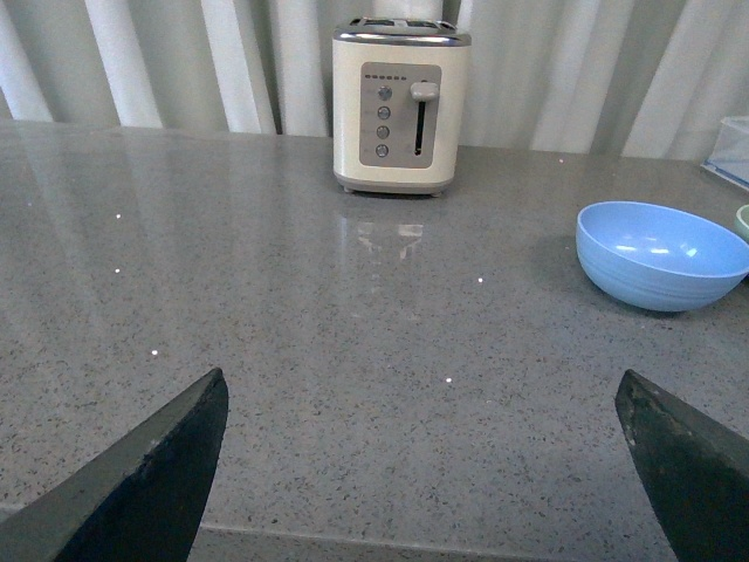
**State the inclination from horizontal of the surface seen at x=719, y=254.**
67°

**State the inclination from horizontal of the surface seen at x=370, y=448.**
0°

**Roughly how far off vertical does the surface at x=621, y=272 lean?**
17°

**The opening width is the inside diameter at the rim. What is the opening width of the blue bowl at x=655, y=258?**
127 millimeters

